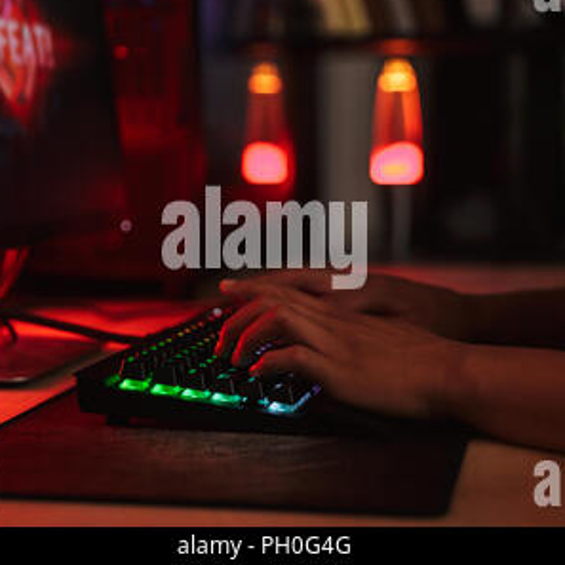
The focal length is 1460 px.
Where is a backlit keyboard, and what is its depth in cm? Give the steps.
Pixel: (193, 383)
Endpoints: (78, 373), (314, 396)
Size in the image = √((314 - 78)² + (396 - 373)²) = 237 px
Physical size ≈ 15.7 cm
Distance = focal length · physical size / size in the image = 1460 · 15.7 / 237 = 96.7 cm
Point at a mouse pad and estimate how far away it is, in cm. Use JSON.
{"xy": [200, 467], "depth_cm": 89.0}
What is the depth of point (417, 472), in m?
0.878
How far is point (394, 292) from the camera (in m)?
1.179
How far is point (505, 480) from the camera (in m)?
0.882
